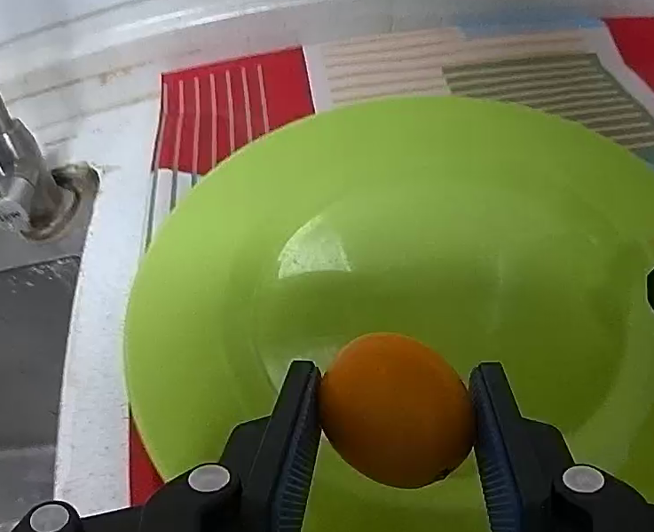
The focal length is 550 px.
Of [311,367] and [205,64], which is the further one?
[205,64]

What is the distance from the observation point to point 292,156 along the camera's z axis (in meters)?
0.238

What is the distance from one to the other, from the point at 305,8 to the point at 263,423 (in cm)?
27.6

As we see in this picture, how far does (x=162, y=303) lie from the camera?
0.189 m

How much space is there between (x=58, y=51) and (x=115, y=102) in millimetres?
54

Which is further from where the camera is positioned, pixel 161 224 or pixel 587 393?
pixel 161 224

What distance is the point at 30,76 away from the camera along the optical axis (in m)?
0.302

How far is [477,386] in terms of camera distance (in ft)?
0.362

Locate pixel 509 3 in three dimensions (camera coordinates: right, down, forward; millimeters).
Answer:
(117, -173, 315)

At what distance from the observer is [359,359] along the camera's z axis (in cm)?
11.1

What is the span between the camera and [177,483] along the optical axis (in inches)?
3.15

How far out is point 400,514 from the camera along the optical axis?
0.137 metres

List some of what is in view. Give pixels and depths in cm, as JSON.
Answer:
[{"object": "counter", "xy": [107, 257], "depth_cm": 23.7}, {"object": "green plate", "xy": [490, 203], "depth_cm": 21.9}]

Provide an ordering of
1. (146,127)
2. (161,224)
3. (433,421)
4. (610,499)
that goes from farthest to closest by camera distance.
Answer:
(146,127) → (161,224) → (433,421) → (610,499)

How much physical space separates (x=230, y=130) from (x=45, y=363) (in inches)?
5.91

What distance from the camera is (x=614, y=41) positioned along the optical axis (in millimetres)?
306

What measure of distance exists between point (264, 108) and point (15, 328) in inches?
6.91

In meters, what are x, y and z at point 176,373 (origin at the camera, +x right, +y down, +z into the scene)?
(-0.049, 0.035, 0.170)
